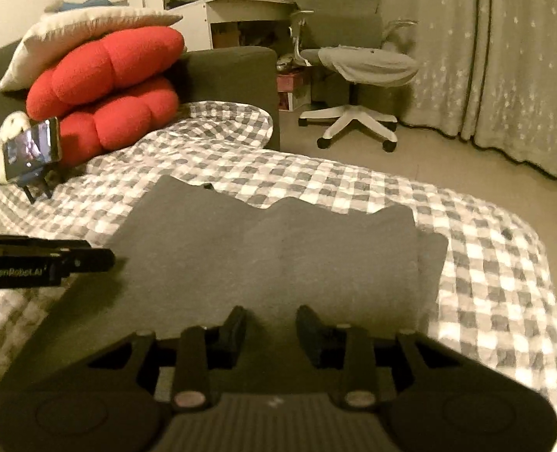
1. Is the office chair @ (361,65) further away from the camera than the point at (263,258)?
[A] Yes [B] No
[A]
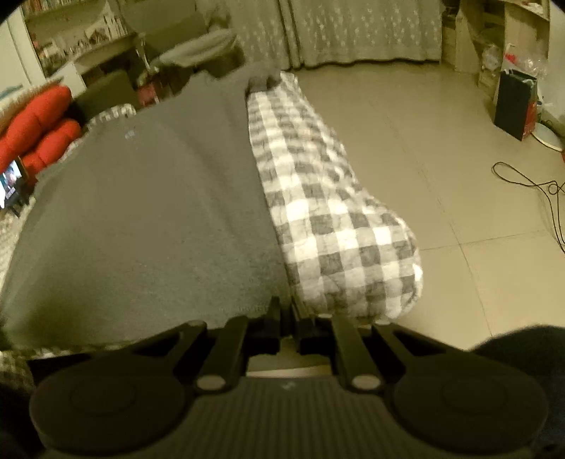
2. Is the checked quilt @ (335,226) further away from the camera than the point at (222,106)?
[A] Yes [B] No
[B]
